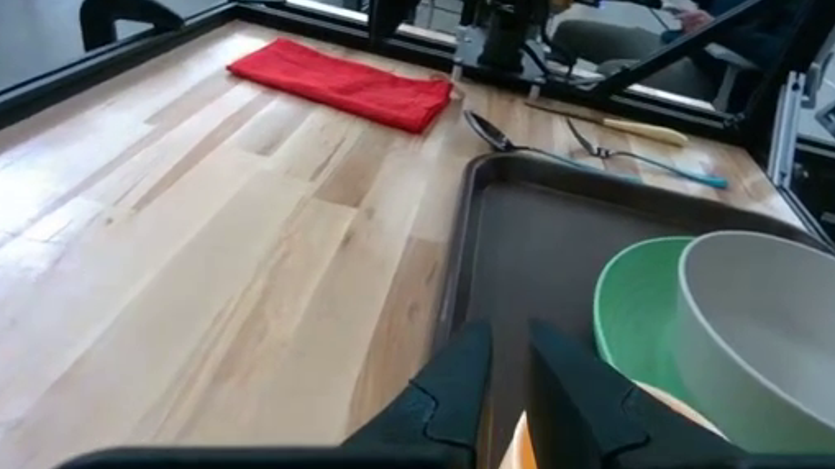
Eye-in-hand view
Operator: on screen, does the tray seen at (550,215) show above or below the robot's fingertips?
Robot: In the photo, the tray seen at (550,215) is above the robot's fingertips.
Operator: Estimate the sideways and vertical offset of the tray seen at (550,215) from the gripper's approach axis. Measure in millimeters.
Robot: It's 66 mm right and 76 mm down.
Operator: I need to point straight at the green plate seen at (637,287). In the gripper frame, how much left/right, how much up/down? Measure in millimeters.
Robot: You'd move 111 mm right and 95 mm down.
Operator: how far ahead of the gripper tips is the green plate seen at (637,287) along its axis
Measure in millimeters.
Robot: Roughly 249 mm.
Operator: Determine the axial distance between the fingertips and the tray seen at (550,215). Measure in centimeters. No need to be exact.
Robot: The tray seen at (550,215) is 37 cm ahead.
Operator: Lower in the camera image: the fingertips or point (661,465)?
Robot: Point (661,465) is lower in the camera image.
